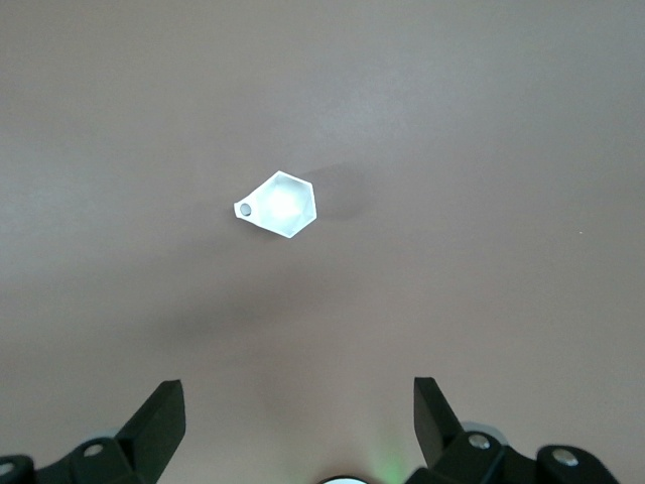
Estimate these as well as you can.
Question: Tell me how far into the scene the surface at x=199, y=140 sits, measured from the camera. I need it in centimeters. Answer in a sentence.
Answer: In this image, the depth of the surface at x=199, y=140 is roughly 58.0 centimeters.

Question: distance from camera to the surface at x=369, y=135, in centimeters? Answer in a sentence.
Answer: In this image, the depth of the surface at x=369, y=135 is roughly 58.1 centimeters.

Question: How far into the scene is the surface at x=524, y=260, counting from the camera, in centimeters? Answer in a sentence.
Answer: The surface at x=524, y=260 sits 62.0 centimeters from the camera.

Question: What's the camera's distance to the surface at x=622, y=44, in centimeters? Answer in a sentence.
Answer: The surface at x=622, y=44 sits 55.5 centimeters from the camera.

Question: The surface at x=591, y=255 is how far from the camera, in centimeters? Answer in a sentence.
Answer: The estimated depth of the surface at x=591, y=255 from the camera is 61.9 centimeters.

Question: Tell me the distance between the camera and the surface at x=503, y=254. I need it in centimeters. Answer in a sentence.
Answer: The distance from the camera to the surface at x=503, y=254 comes out to 61.8 centimeters.

